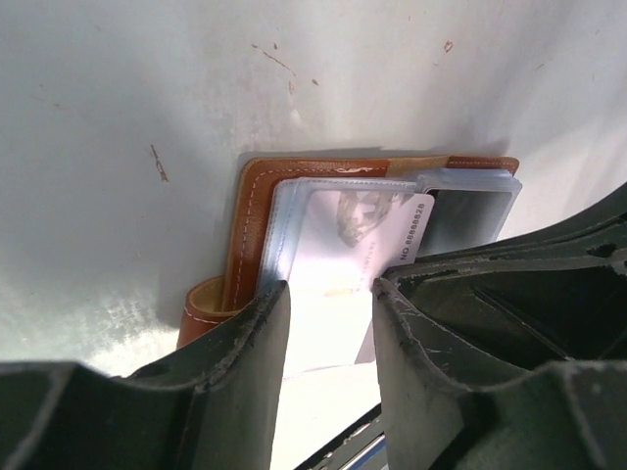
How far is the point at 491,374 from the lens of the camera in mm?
70

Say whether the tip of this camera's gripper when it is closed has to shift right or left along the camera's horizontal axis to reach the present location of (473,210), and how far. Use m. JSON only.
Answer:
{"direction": "right", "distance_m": 0.065}

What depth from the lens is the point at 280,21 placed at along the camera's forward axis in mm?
103

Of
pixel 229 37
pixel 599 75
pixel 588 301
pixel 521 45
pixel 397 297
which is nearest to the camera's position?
pixel 229 37

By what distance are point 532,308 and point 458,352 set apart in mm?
94

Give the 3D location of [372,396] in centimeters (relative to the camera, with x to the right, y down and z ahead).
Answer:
(4.1, 11.1, 28.8)

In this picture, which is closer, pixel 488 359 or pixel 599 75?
pixel 488 359

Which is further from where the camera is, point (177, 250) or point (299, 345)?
point (299, 345)

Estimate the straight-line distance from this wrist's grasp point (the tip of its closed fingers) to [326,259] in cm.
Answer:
1.1

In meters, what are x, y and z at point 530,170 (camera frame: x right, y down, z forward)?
(0.131, -0.039, 0.247)

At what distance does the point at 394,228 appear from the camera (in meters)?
0.162

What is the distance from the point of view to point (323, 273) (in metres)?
0.159

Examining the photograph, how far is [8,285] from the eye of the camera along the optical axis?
0.320 feet

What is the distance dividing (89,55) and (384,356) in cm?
9.5

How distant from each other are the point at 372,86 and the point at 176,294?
0.089 meters

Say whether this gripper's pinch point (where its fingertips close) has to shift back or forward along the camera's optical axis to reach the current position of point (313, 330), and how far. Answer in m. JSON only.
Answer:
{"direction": "forward", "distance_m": 0.026}

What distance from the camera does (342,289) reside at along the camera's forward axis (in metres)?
0.168

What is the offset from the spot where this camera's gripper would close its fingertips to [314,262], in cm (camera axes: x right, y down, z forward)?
(-0.4, -0.8, 0.5)

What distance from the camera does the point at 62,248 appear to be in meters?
0.101

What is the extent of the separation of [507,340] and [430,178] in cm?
7.1

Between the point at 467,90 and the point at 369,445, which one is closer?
the point at 467,90

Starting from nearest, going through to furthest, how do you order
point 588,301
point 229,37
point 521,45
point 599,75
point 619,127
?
1. point 229,37
2. point 588,301
3. point 521,45
4. point 599,75
5. point 619,127

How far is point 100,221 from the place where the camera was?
10.3cm

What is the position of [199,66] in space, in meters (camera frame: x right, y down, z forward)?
(-0.026, -0.039, 0.097)

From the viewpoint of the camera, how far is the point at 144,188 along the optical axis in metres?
0.105

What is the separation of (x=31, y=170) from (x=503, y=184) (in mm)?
168

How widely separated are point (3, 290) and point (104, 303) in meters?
0.023
